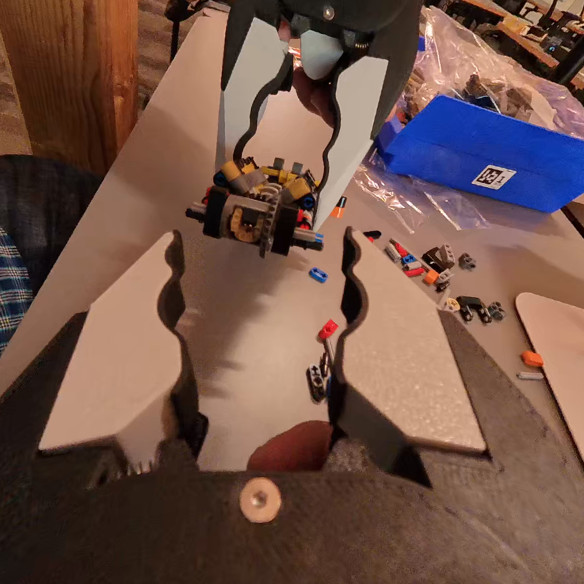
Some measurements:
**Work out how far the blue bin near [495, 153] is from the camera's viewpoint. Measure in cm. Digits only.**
40.3

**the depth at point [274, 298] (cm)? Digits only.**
25.6

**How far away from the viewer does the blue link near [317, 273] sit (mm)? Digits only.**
278

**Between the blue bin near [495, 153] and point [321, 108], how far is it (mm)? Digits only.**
276

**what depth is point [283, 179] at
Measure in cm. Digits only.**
26.1

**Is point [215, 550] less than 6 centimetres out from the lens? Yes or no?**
Yes.

